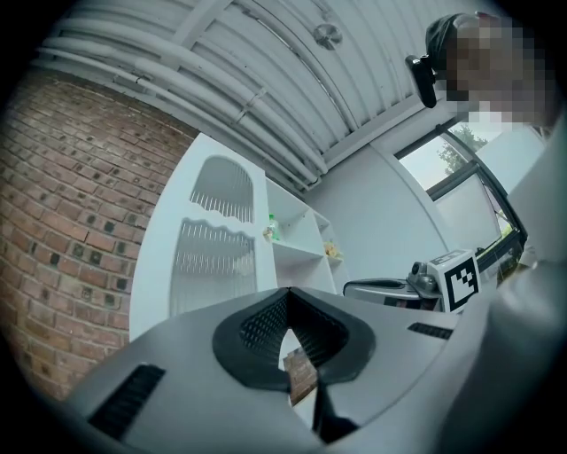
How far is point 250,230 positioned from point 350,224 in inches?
44.24

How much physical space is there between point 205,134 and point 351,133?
1.57 meters

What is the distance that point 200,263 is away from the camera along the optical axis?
0.23 m

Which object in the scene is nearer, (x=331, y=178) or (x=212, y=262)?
(x=212, y=262)

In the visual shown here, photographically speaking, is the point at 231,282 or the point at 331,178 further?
the point at 331,178

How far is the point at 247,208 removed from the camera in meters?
0.39

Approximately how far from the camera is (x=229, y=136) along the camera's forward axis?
94.0cm

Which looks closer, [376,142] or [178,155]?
[178,155]

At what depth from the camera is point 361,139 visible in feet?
4.07

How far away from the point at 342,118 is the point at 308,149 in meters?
0.70

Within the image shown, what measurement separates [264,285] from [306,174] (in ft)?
4.14

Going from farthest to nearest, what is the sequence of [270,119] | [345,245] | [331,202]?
[331,202], [345,245], [270,119]

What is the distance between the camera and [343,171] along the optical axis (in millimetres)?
1437

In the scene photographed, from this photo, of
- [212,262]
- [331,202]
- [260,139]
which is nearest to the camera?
[212,262]

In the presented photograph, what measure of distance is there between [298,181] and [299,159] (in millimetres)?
335

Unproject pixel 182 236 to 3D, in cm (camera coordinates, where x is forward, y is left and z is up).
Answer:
(21.8, 19.5, -2.3)

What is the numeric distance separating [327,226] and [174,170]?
0.99 m

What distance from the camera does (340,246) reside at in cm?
121.8

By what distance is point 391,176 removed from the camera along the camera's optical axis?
1.05 m

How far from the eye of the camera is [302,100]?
1036 mm

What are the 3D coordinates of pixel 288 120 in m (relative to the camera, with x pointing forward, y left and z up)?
(1.199, -0.039, 1.089)

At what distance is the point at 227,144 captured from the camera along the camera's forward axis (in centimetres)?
99.5

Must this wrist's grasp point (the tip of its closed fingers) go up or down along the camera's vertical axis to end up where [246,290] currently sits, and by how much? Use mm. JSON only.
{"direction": "down", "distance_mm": 92}

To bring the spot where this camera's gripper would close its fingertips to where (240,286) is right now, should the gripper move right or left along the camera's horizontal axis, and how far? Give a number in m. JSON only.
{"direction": "left", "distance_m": 0.102}

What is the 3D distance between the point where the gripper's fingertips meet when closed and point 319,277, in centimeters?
60.5

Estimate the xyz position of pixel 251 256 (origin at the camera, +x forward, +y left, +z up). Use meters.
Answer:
(0.322, 0.083, -0.081)

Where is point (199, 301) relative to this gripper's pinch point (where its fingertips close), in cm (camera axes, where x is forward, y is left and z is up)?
(8.2, 15.6, -8.3)
